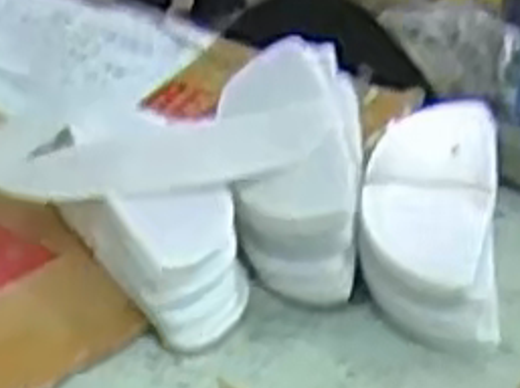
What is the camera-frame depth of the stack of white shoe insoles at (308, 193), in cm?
80.8
